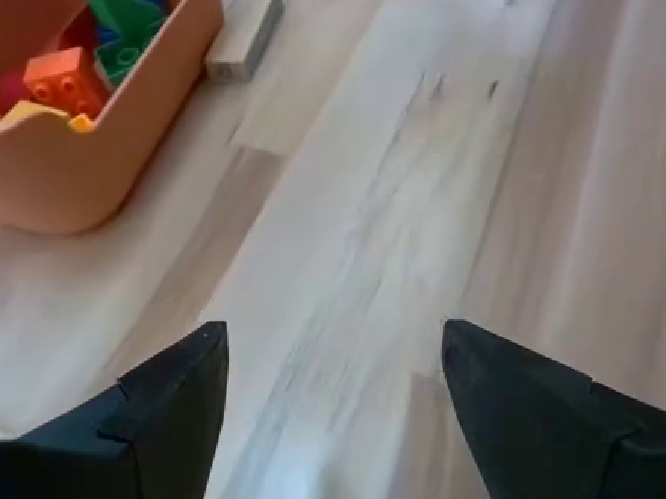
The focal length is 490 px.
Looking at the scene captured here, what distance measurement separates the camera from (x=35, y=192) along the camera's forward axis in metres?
0.19

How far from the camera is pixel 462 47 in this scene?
0.912ft

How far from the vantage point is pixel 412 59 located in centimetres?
27.8

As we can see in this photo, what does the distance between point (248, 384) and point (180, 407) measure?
12.0 centimetres

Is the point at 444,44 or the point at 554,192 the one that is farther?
the point at 444,44

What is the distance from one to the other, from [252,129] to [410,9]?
0.415 ft

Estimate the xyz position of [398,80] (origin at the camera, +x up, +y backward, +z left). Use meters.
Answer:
(0.091, -0.270, -0.035)

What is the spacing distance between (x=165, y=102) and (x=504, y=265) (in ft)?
0.60

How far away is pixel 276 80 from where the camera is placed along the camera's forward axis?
282 mm

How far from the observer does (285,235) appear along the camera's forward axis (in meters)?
0.22

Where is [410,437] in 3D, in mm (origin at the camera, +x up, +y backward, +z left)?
(-66, -173, -27)

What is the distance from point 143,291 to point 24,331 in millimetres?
57

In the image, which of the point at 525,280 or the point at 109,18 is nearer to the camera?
the point at 525,280

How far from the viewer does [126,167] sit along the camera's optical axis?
231mm

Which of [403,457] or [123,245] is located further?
[123,245]

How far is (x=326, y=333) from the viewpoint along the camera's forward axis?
0.20 m

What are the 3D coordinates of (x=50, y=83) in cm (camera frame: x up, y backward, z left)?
(9.2, -25.8, 15.6)

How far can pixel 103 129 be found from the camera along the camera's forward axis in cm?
20.5

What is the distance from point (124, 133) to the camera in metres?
0.22

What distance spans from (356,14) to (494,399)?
278 millimetres

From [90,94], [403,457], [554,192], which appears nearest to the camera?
[403,457]

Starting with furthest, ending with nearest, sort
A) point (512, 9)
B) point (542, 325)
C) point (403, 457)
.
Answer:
point (512, 9) > point (542, 325) > point (403, 457)

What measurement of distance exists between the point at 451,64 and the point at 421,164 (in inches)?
2.83
